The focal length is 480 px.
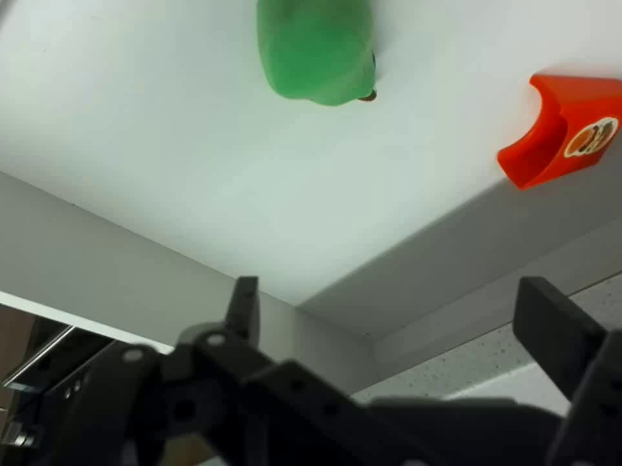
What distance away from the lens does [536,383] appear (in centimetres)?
31.6

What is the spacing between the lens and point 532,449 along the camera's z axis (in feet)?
0.282

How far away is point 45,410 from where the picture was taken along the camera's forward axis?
0.935m

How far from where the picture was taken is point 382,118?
0.343 meters

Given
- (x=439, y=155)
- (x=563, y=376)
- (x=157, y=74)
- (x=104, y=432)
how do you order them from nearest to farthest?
(x=104, y=432) < (x=563, y=376) < (x=157, y=74) < (x=439, y=155)

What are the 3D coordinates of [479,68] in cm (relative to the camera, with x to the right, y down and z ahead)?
(11.2, -10.9, 32.2)

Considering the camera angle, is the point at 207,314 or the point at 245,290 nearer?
the point at 245,290

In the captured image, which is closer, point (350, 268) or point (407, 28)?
point (407, 28)

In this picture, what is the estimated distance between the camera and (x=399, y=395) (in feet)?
1.151

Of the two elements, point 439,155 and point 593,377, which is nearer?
point 593,377

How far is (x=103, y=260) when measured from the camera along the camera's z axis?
0.357 m

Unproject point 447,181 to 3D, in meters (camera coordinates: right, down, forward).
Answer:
(0.113, -0.043, 0.402)

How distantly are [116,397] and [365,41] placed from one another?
207 millimetres

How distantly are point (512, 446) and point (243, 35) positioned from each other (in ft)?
0.854

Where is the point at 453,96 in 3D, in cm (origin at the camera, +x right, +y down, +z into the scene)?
(9.9, -9.5, 33.7)

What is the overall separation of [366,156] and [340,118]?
0.044 m

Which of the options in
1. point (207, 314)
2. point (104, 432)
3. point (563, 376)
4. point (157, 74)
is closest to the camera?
point (104, 432)

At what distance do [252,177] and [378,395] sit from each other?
0.193 meters

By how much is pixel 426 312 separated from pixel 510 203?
7.10 inches

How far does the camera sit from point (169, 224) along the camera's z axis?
0.396m

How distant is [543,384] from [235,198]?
256 mm

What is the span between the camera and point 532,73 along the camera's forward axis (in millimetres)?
330

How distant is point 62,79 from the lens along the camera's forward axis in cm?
28.5
